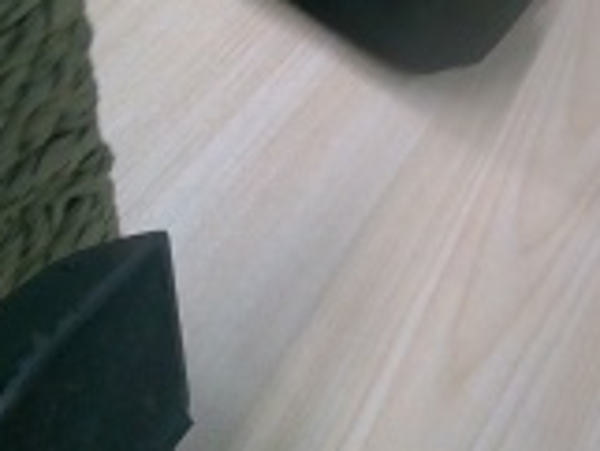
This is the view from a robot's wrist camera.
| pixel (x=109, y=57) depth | 0.207 meters |
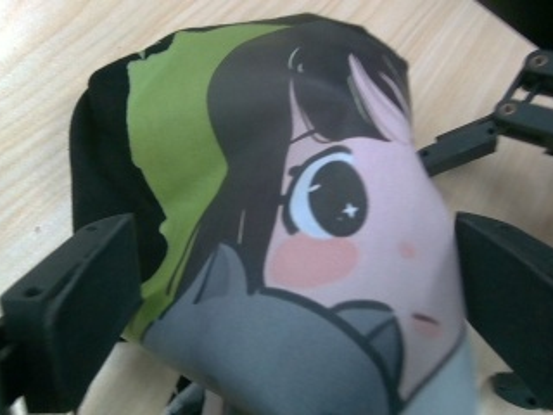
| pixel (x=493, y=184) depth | 0.212 meters |
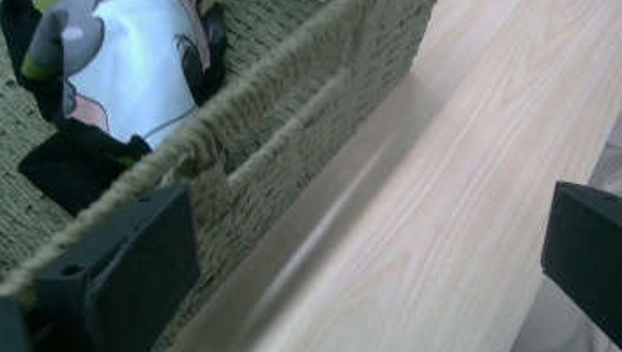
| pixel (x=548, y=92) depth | 0.273 meters |
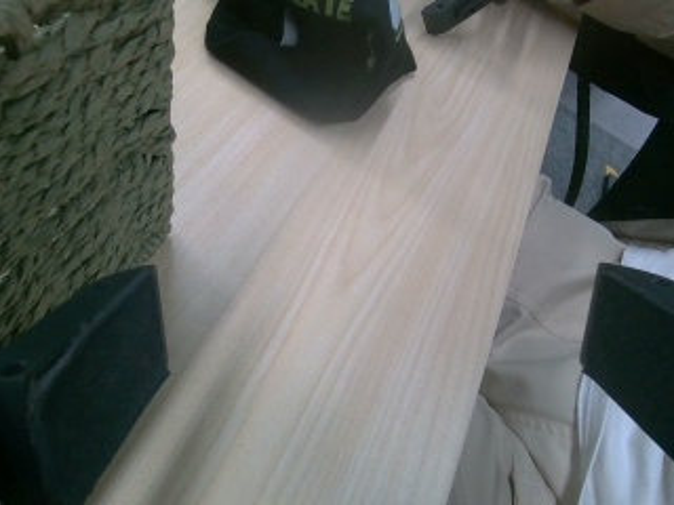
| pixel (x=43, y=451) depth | 0.058 meters |
